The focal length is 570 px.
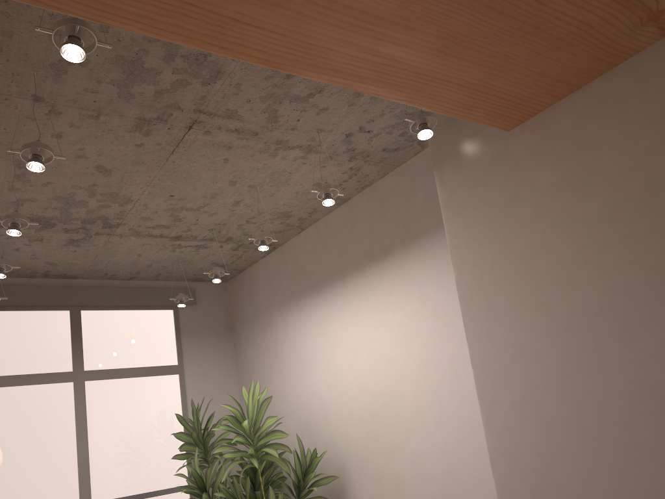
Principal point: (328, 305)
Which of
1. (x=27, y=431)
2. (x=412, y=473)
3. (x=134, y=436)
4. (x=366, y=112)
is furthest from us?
(x=134, y=436)

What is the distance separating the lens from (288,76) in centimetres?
288

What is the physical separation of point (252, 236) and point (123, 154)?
5.96ft

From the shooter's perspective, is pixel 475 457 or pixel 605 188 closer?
pixel 605 188

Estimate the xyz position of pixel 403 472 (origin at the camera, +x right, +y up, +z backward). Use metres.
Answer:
(0.54, -1.19, -4.09)

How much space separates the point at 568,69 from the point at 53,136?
257 cm

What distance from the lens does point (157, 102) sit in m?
2.94

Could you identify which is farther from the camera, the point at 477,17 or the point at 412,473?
the point at 412,473

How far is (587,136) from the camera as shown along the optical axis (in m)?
2.18

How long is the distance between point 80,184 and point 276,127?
4.49ft

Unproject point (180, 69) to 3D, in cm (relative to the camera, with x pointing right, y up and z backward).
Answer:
(-70, 111, -270)

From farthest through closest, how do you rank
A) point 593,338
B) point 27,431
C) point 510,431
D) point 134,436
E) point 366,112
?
1. point 134,436
2. point 27,431
3. point 366,112
4. point 510,431
5. point 593,338

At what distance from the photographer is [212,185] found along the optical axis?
398 cm

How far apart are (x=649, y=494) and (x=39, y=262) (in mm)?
4839

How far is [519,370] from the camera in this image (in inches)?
95.9

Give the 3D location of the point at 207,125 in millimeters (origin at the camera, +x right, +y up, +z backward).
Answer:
(-678, 1008, -3220)

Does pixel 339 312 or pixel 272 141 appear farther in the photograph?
pixel 339 312

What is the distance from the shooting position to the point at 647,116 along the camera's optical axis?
6.56ft

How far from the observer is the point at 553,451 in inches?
90.6

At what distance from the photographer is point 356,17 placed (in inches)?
64.5

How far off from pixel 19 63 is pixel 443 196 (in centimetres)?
200

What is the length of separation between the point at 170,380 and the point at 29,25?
13.4 feet

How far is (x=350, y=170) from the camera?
4.07m
